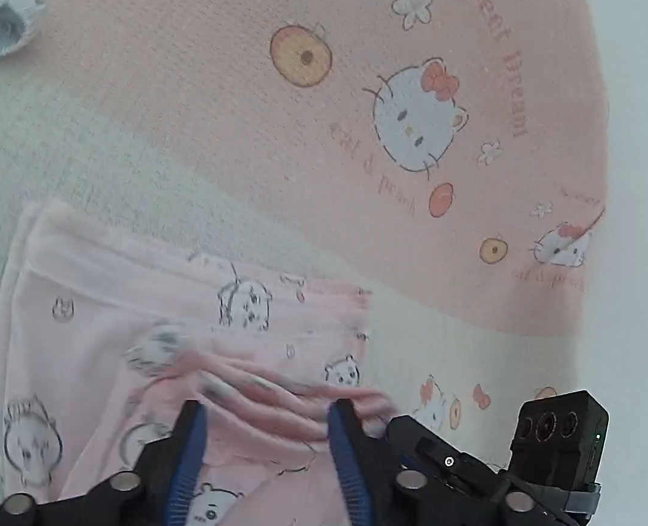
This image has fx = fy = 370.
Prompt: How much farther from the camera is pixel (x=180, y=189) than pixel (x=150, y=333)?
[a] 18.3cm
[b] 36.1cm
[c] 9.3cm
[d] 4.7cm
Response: d

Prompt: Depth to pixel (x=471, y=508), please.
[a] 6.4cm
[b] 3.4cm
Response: a

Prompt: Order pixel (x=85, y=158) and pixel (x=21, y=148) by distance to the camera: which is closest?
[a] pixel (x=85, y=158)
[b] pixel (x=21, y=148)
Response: b

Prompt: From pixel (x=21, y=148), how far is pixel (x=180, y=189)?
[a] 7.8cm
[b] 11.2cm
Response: b

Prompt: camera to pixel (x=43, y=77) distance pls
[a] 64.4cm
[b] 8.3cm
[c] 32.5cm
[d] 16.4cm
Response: d

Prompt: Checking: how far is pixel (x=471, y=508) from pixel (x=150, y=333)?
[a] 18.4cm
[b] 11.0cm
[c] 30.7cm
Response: a

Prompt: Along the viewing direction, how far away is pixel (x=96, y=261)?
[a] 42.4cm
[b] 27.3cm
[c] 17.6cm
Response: c

